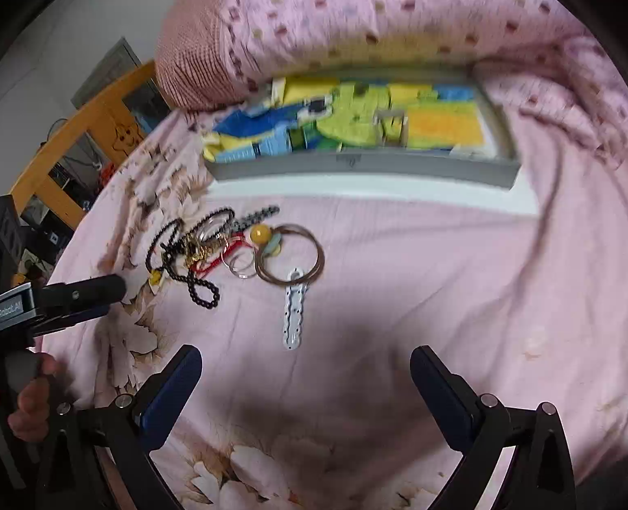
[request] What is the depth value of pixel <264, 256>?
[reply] Looking through the camera, pixel <264, 256> is about 20.6cm away.
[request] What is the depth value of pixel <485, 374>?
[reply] Looking through the camera, pixel <485, 374> is about 11.1cm away.
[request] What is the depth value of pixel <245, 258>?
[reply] Looking through the camera, pixel <245, 258> is about 21.0cm away.
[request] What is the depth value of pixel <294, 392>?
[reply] Looking through the camera, pixel <294, 392> is about 14.0cm away.
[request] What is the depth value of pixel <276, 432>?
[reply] Looking through the camera, pixel <276, 432> is about 12.7cm away.
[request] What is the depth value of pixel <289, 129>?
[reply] Looking through the camera, pixel <289, 129> is about 23.0cm away.
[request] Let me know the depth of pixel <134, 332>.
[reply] The camera is separated from pixel <134, 332> by 19.0cm.
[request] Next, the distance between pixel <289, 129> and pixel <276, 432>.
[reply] The distance from pixel <289, 129> to pixel <276, 432> is 25.9cm.
